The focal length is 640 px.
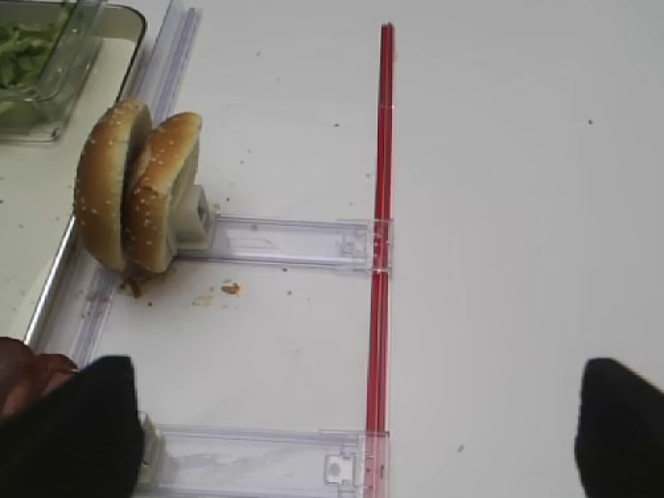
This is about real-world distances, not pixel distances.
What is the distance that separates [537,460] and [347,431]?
9.8 cm

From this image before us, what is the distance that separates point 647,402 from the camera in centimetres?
9.6

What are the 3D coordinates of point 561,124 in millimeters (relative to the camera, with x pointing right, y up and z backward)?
(170, 92, -470)

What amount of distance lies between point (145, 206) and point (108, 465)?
23.5 centimetres

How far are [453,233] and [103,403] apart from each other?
12.98 inches

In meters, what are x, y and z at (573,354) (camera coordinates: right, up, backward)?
(0.137, -0.060, -0.364)

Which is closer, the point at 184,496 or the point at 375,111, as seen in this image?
the point at 184,496

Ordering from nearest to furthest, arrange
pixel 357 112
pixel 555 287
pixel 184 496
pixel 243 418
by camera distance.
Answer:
1. pixel 184 496
2. pixel 243 418
3. pixel 555 287
4. pixel 357 112

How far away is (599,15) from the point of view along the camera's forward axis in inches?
21.53

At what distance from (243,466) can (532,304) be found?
7.41 inches

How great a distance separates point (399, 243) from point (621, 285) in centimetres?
13.8

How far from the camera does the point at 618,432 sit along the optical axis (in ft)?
0.33

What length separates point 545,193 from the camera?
433 millimetres

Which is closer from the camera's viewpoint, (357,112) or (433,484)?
(433,484)

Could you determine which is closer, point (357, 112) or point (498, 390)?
point (498, 390)

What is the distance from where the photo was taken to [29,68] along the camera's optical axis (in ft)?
1.52

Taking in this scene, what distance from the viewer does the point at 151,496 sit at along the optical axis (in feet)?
1.06

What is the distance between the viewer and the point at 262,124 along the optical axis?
46.8cm

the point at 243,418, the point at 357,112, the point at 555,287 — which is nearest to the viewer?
the point at 243,418

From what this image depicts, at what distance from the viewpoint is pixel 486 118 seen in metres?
0.47

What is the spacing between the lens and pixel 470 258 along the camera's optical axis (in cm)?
40.2

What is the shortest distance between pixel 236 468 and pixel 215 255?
0.13 metres

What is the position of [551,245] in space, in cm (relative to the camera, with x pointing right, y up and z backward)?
(14.0, 0.3, -40.8)
